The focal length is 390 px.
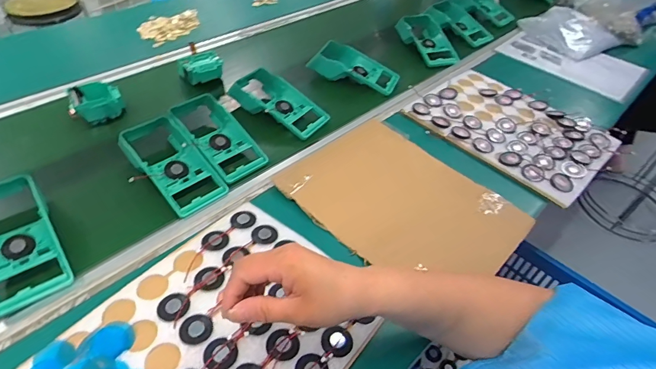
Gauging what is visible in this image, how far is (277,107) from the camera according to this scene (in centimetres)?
73.2

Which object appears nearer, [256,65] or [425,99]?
[425,99]

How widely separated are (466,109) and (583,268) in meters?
1.723

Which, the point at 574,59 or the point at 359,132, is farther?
the point at 574,59

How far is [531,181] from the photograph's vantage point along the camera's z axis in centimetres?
63.9

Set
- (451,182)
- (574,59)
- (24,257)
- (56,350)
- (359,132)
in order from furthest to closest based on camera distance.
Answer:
(574,59) → (359,132) → (451,182) → (24,257) → (56,350)

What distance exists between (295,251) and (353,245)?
549 mm

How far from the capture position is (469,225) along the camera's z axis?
0.700m

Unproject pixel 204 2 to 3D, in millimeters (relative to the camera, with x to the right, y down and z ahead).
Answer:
(-496, -731, 1569)

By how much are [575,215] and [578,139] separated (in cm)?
122.0

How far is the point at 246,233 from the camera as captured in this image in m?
0.515

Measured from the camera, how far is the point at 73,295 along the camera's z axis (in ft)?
1.505

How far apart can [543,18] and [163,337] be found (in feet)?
3.867

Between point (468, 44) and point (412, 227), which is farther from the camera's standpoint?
point (468, 44)

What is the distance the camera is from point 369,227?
0.830 m

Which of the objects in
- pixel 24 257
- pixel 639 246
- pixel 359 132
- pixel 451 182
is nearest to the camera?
pixel 24 257

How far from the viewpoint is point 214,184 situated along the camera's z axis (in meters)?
0.599

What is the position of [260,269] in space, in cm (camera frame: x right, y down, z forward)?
(-5.4, 6.8, 31.2)

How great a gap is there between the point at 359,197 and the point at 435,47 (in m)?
0.439

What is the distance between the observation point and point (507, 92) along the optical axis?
2.729 ft

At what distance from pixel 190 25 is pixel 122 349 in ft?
2.817

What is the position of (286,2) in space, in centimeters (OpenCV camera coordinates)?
(-15.8, -69.9, 149.6)

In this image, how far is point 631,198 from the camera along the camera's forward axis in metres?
1.764
